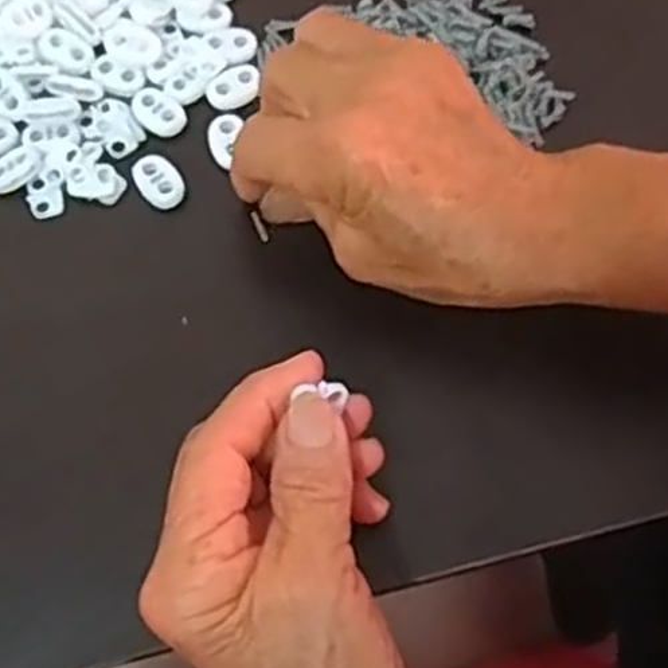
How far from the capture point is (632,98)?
1.422 ft

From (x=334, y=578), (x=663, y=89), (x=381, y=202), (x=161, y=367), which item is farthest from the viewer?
(x=663, y=89)

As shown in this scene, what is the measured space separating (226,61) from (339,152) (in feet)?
0.38

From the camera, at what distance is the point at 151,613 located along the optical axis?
25.3 centimetres

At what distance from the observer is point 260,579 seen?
0.829 feet

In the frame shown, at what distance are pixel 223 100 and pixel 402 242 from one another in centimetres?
11.9

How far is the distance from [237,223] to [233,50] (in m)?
0.07

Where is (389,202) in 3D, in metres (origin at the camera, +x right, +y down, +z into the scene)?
(0.016, -0.038, 0.290)

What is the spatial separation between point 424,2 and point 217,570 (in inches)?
9.77

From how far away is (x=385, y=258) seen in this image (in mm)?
306

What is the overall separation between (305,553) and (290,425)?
41 mm

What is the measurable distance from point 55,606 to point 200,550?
0.09m

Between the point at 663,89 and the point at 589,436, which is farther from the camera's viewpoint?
the point at 589,436

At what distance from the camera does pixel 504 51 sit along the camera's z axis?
386 mm

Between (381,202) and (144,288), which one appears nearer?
(381,202)

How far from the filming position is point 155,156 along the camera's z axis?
36.5 centimetres

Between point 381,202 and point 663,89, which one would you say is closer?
point 381,202

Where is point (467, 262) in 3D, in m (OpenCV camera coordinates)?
(0.040, -0.021, 0.299)

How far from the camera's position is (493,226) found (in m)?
0.30

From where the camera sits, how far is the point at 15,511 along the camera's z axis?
0.33 m

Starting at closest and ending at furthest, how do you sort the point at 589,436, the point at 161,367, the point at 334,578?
the point at 334,578
the point at 161,367
the point at 589,436

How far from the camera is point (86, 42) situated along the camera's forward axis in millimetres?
382

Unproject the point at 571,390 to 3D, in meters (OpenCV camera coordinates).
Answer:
(0.112, 0.027, 0.469)
